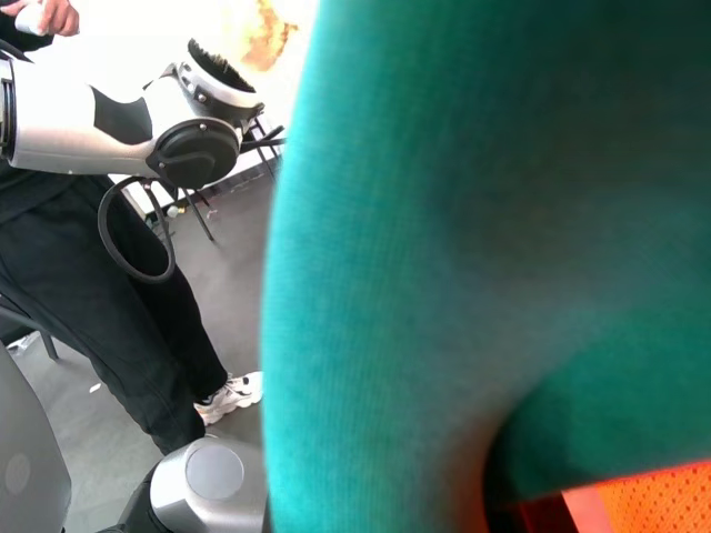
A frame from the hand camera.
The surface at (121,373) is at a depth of 86 cm.
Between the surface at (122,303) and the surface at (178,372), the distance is 20 cm.
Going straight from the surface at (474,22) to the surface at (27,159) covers 32 cm.
